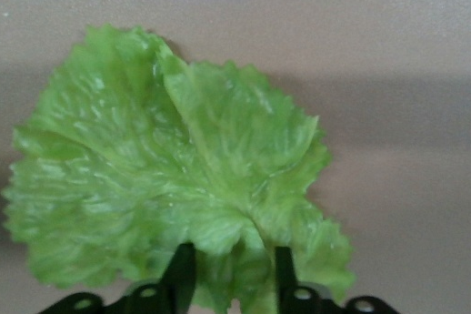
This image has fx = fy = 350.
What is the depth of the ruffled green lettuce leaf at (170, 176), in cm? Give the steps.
Real size ≈ 13.6 cm
Endpoints: (13, 135), (331, 219)
Size in pixels = √((331 - 13)² + (219 - 135)²) = 329 px
Distance from the camera = focal length · real size / size in pixels = 350 · 13.6 / 329 = 14.5 cm
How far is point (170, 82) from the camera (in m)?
0.131
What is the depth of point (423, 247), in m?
0.167
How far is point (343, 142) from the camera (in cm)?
15.2
